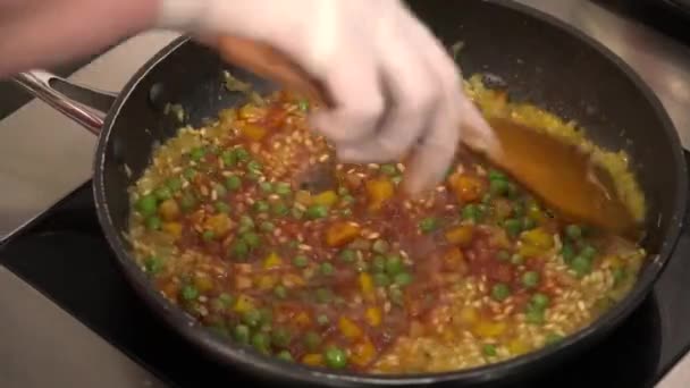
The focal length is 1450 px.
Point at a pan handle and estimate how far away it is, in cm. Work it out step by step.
Pixel: (69, 98)
Edges: (16, 75), (106, 115)
Span in the image = √((106 - 16)² + (115 - 75)²) = 98 px
True span ≈ 4.7 cm
Depth = focal length × true span / span in the image = 1450 × 4.7 / 98 = 69.5 cm
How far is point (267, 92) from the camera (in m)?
0.778
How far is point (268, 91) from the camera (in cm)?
77.8
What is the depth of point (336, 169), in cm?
73.6
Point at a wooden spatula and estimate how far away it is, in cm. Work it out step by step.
Pixel: (514, 155)
Edges: (218, 43), (633, 220)
Span in the image = √((633 - 218)² + (220 - 43)²) = 451 px
True span ≈ 21.6 cm
Depth = focal length × true span / span in the image = 1450 × 21.6 / 451 = 69.4 cm
